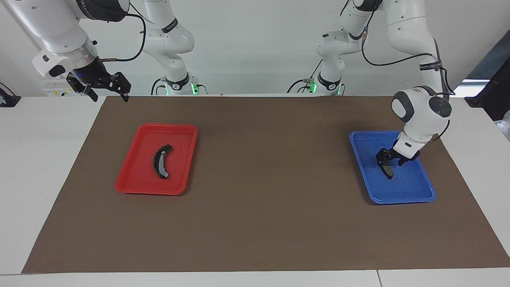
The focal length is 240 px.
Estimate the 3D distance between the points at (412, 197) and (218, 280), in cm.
77.3
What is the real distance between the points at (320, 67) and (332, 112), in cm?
27.9
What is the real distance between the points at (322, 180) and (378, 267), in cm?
33.9
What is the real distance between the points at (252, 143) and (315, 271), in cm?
54.4
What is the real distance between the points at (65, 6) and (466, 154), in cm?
146.7
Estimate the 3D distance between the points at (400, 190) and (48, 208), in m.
1.32
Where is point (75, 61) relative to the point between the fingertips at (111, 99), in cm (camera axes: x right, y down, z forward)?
2.9, -5.2, -18.6
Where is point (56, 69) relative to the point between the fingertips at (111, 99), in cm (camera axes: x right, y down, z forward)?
-0.5, -3.0, -19.8
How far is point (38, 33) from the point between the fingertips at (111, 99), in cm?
26.7
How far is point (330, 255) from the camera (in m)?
0.81
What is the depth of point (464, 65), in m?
1.91
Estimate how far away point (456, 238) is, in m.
0.86
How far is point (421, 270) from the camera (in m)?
0.80
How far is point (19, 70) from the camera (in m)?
1.77
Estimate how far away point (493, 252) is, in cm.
83.7
